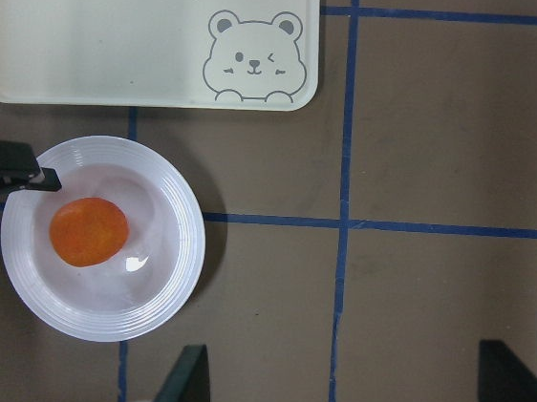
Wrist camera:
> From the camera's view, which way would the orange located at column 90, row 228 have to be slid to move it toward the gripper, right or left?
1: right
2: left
1
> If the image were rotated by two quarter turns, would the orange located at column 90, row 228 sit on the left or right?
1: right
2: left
1
